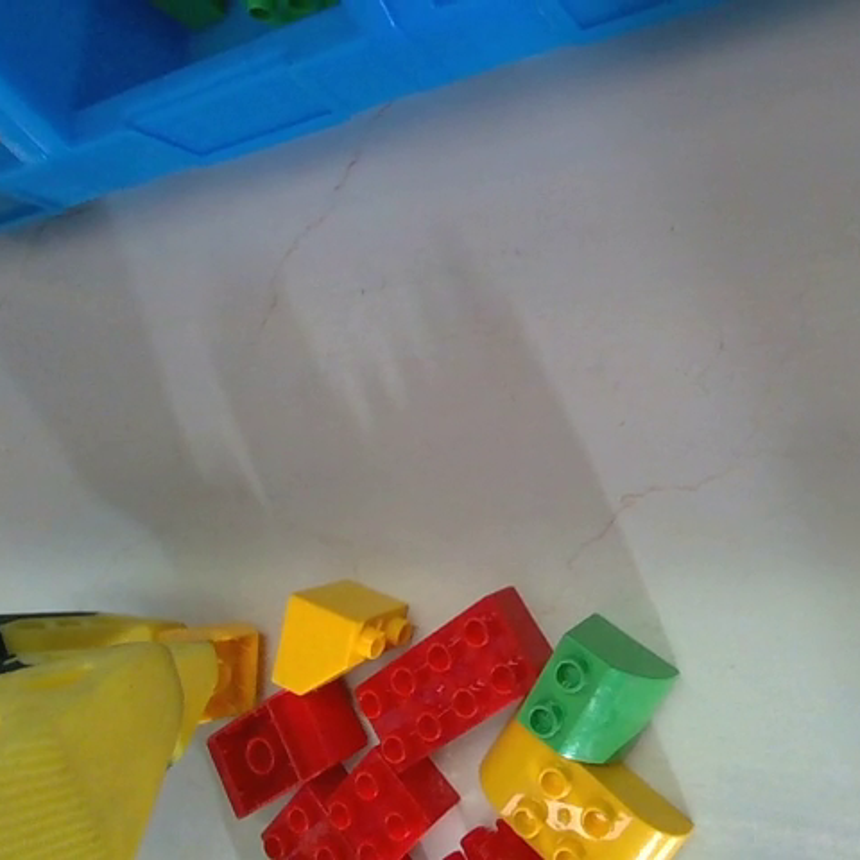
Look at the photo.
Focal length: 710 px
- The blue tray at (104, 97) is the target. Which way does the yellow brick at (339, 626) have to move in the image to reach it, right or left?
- Left.
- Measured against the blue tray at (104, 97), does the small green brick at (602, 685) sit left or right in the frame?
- Right.
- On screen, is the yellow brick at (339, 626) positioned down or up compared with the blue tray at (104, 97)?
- Down.
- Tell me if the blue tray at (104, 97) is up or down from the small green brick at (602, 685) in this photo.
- Up.
